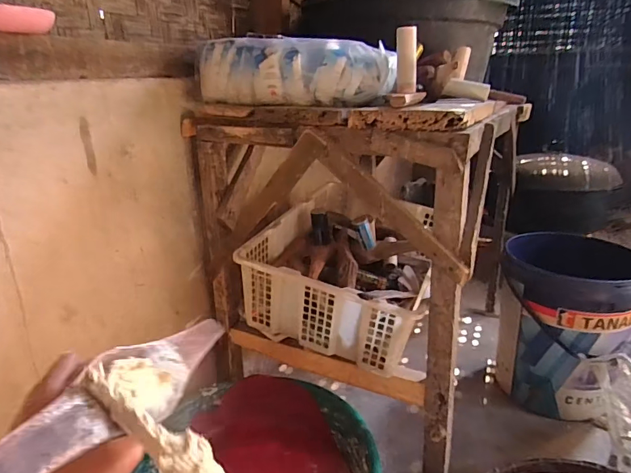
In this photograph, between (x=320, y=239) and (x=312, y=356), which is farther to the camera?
(x=320, y=239)

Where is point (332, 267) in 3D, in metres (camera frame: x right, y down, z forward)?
(0.037, 0.069, 0.972)

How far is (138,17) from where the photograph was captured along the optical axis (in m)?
0.897

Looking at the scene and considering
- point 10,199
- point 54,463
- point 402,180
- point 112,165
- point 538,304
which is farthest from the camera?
point 402,180

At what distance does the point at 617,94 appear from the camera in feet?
5.184

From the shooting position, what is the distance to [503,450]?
3.135 feet

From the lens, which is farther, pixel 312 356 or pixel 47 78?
pixel 312 356

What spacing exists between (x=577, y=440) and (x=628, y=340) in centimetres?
25.3

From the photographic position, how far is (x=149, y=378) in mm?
335

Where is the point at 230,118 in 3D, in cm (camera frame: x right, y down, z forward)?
(-15.0, -20.8, 78.0)

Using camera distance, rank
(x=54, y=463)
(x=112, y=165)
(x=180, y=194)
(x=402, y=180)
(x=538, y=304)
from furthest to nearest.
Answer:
(x=402, y=180), (x=538, y=304), (x=180, y=194), (x=112, y=165), (x=54, y=463)

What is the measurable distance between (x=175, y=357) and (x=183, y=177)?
542 millimetres

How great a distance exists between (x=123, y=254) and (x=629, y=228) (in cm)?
208.1

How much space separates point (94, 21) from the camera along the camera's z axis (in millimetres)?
820

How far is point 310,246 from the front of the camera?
3.438 ft

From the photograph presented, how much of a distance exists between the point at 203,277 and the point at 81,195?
1.068 ft

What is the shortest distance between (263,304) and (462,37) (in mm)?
729

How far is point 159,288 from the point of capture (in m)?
0.826

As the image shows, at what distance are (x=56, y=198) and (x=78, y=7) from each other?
1.265 ft

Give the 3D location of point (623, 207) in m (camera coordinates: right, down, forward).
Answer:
(1.314, -0.124, 1.881)

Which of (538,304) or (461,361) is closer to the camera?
(538,304)

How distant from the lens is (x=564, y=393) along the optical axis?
1033 mm

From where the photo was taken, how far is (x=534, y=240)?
1062 mm
